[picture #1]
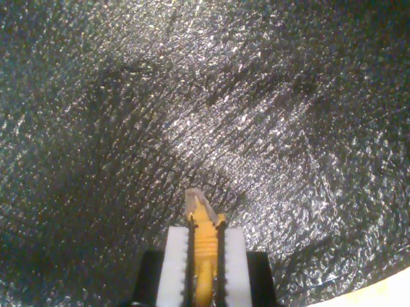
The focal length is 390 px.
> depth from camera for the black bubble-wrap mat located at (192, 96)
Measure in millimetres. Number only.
283
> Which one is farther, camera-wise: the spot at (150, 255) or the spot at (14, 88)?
spot at (14, 88)
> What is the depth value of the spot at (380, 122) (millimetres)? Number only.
290
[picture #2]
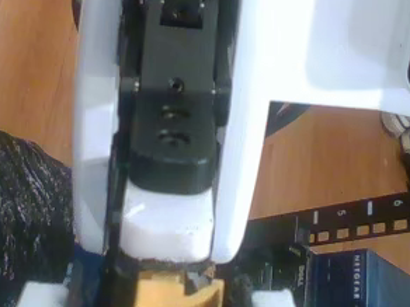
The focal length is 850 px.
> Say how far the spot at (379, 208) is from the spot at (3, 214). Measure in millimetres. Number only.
269
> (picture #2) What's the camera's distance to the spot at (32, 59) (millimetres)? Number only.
1726
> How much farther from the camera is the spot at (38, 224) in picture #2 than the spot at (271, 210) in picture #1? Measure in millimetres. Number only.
360
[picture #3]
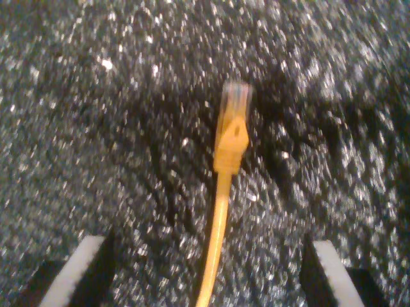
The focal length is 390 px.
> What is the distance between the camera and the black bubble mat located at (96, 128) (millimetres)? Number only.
171
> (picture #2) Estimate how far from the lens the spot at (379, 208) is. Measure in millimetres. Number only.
597
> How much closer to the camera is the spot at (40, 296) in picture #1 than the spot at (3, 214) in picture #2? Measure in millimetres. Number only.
341
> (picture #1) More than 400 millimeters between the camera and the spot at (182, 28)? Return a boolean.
False
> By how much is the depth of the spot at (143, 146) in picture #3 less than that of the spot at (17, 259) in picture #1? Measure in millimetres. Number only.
106
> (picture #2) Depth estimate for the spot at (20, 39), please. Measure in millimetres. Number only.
1709
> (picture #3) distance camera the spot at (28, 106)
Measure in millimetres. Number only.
166
